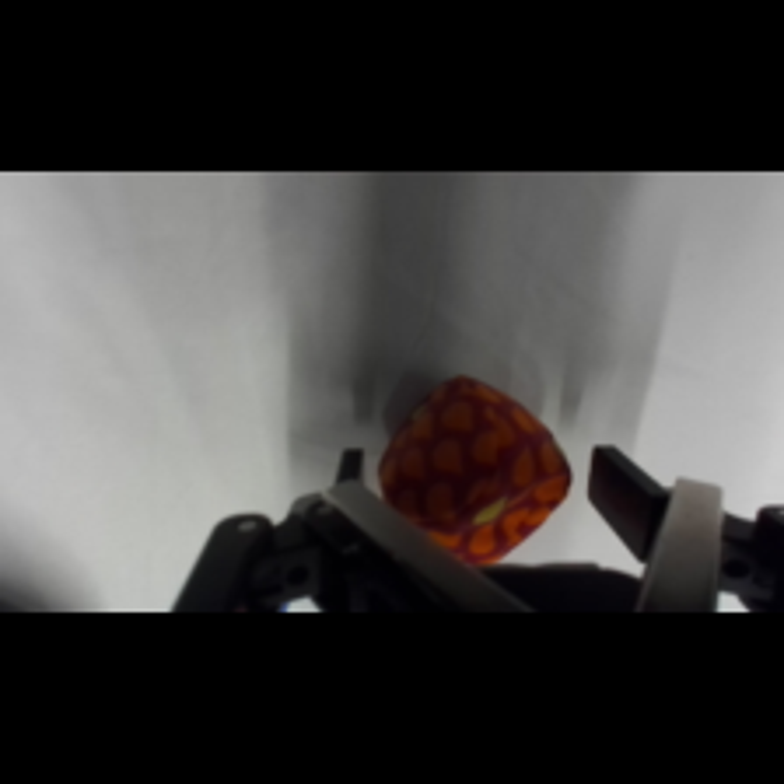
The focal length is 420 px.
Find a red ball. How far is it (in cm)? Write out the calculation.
Pixel: (474, 470)
Endpoints: (411, 419), (542, 524)
Span in the image = √((542 − 411)² + (524 − 419)²) = 168 px
Physical span ≈ 5.8 cm
Distance from the camera = focal length × physical span ÷ span in the image = 420 × 5.8 ÷ 168 = 14.5 cm
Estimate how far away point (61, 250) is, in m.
0.156
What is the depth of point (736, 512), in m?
0.202
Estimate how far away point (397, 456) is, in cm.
14.3
